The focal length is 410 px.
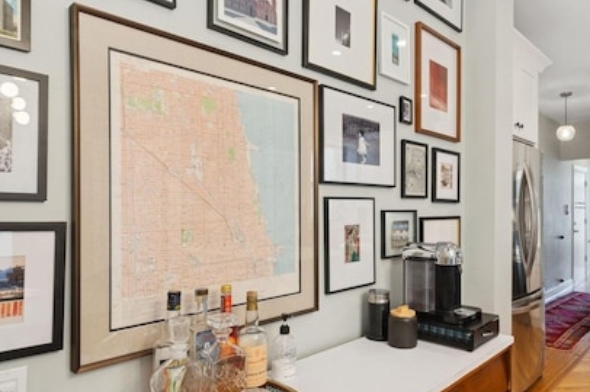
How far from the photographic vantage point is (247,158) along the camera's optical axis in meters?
1.38

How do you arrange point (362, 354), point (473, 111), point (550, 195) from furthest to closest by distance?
point (550, 195)
point (473, 111)
point (362, 354)

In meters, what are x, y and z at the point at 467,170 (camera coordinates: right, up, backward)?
(1.02, 0.15, -2.34)

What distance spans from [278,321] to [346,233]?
460 millimetres

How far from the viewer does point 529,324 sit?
107 inches

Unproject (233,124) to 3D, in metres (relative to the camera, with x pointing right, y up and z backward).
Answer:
(-0.19, 0.23, -1.34)

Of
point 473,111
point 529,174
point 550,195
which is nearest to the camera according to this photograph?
point 473,111

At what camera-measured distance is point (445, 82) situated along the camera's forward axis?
221 centimetres

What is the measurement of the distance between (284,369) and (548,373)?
2.91 metres

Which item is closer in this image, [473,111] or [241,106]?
[241,106]

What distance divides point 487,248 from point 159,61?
1.90 meters

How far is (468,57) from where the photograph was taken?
2.35 metres

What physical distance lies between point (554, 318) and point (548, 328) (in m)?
0.47

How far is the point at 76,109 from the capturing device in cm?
105

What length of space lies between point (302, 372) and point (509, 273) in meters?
1.56

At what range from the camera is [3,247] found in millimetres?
970

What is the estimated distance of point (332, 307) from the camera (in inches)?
64.4

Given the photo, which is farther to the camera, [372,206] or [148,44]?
[372,206]

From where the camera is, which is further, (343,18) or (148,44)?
(343,18)

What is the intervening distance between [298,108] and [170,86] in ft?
1.55

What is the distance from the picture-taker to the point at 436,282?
1.71m

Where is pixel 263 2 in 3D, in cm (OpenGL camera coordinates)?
(-10, 65, -143)

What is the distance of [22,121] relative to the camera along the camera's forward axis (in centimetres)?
100
